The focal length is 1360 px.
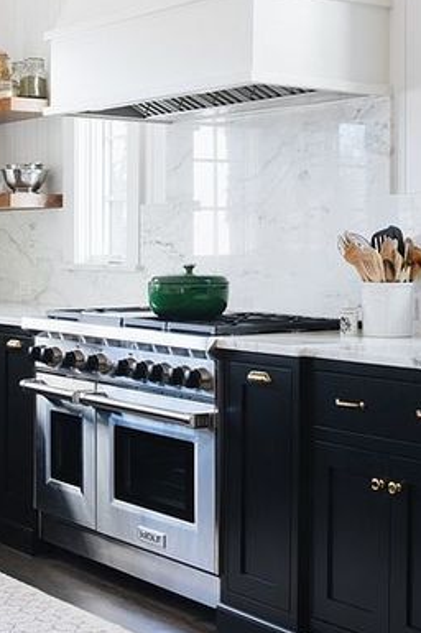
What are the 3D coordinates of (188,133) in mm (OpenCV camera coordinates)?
(-91, -748, 5525)

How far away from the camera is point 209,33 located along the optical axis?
4.48 meters

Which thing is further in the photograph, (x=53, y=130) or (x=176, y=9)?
(x=53, y=130)

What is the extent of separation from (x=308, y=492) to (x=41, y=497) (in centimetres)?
165

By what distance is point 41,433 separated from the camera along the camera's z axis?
5.25 metres

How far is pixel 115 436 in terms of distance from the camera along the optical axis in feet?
15.8

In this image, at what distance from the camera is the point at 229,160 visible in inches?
209

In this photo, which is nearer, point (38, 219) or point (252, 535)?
point (252, 535)

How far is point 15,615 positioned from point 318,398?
132 centimetres

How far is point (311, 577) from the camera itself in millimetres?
3955

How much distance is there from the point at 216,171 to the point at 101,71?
2.07 feet

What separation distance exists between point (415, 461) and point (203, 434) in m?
0.93

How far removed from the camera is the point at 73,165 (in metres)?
6.45

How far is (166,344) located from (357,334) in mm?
623

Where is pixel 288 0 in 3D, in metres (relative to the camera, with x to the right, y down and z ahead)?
(0.25, -1.02, 4.35)

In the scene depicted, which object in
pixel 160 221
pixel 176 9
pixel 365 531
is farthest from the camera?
pixel 160 221

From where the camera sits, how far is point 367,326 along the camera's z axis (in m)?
4.37

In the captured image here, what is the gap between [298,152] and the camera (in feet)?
16.3

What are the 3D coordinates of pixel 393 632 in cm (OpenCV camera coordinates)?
(49, 84, 366)

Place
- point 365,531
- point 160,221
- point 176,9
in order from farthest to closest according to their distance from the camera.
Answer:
point 160,221
point 176,9
point 365,531

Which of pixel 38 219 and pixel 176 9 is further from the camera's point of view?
pixel 38 219

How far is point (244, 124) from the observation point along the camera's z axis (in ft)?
17.1

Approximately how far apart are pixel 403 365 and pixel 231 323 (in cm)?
107
